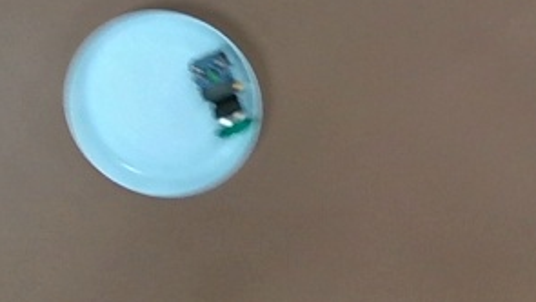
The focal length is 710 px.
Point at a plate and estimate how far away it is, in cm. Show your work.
Pixel: (120, 110)
Endpoints: (64, 103), (262, 103)
Size in the image = 262 − 64 = 198 px
Physical size ≈ 19.0 cm
Depth = focal length × physical size / size in the image = 710 × 19.0 / 198 = 68.1 cm
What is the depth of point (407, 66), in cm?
67.8
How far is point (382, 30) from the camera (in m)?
0.669
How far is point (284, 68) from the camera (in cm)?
67.9
